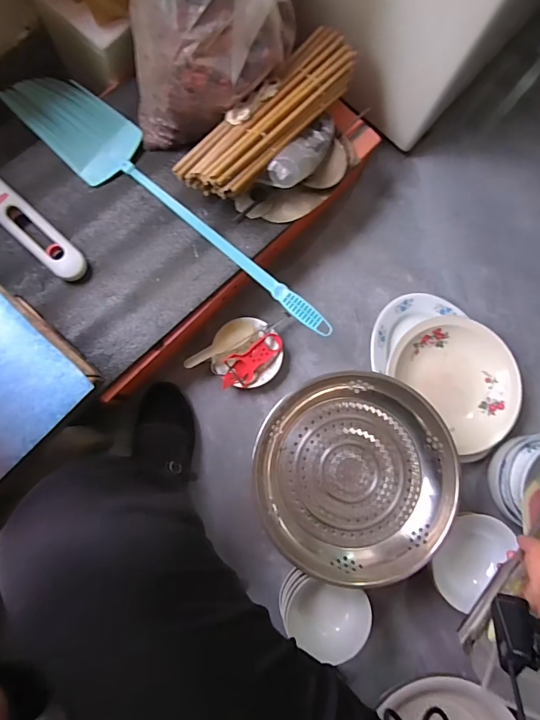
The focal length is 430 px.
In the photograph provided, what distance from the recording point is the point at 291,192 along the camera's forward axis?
0.666 m

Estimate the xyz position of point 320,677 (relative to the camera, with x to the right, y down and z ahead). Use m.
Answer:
(0.040, 0.250, 0.336)

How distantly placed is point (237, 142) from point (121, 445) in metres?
0.496

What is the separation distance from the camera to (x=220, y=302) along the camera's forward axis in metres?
0.691

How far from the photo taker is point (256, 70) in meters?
0.568

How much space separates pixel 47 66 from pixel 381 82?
559mm

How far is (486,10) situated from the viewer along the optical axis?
0.554 metres

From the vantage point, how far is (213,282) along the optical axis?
25.01 inches

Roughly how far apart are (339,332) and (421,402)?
205 millimetres

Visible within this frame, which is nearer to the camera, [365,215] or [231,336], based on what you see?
[231,336]

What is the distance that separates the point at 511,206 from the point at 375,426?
536mm

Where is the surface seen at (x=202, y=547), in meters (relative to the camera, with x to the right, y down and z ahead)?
(-0.049, 0.137, 0.311)

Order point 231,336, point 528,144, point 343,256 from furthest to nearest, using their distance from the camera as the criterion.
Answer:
point 528,144
point 343,256
point 231,336

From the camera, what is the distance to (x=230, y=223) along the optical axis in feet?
2.153

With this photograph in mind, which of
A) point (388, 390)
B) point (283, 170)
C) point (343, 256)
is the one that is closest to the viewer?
point (283, 170)

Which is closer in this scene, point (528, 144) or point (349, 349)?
point (349, 349)

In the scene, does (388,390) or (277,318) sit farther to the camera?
(277,318)

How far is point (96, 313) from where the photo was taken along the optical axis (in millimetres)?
612

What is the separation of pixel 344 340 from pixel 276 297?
18.3 cm

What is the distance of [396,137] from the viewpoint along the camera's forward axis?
793 millimetres

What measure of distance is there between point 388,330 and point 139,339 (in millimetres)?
415

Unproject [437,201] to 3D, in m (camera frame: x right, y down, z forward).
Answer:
(0.325, -0.306, 0.824)

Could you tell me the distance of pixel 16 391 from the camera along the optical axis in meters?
0.415
